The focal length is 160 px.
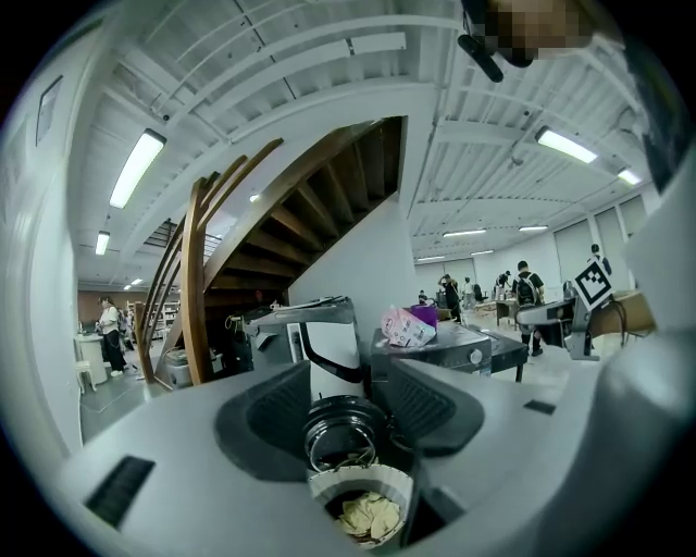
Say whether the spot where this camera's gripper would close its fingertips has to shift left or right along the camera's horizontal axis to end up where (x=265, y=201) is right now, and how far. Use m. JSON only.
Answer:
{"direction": "left", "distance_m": 0.592}

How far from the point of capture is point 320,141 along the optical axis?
3.212 feet

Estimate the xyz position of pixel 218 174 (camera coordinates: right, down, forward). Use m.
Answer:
(-1.211, -0.991, 1.130)

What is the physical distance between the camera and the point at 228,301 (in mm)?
1543

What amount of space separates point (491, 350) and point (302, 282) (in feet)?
7.103

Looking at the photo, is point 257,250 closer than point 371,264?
Yes

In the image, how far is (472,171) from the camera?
168.9cm

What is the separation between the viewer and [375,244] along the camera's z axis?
85.33 inches

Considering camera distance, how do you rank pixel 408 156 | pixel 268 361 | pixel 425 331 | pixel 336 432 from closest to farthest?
pixel 336 432 → pixel 425 331 → pixel 268 361 → pixel 408 156

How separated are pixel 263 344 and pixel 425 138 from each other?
195.7cm

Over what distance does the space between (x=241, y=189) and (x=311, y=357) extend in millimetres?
1493

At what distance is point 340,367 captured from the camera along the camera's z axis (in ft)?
2.866

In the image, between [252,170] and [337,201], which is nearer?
[252,170]

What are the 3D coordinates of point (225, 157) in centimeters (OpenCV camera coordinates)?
(-102.4, -103.6, 98.6)

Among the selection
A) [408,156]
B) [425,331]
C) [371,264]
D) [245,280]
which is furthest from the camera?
[371,264]

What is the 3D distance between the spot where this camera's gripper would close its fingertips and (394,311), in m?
0.761

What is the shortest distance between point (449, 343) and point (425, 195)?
100.59 inches

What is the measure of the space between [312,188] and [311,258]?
1.070 meters

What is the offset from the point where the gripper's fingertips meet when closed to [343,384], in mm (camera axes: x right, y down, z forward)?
(-34, 549, 741)

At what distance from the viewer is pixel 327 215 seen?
5.639ft

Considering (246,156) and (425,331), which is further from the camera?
(246,156)

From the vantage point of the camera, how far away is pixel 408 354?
0.669 meters

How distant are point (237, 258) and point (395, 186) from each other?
2120mm

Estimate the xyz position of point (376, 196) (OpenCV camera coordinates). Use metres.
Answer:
(0.391, -1.131, 2.039)

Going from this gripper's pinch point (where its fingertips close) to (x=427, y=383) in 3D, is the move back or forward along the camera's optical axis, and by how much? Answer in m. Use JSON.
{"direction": "back", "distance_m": 0.046}

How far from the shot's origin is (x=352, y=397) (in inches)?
24.42

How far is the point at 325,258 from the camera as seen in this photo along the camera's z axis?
2241 mm
